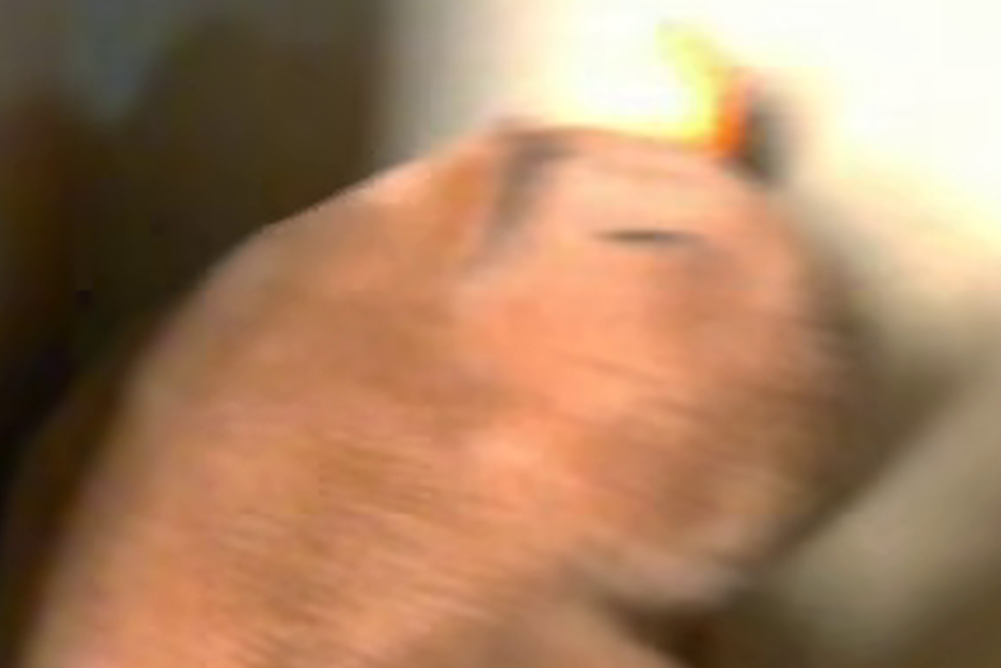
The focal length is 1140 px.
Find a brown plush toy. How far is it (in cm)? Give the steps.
Location: (449, 452)
Opposite edges: (16, 507), (676, 667)
Apparent size = sqrt((676 - 16)**2 + (667 - 507)**2) = 679 px
Physical size ~ 7.4 cm
Depth = focal length * physical size / apparent size = 1140 * 7.4 / 679 = 12.4 cm
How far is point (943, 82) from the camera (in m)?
0.178
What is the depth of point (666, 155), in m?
0.128
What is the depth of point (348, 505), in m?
0.112
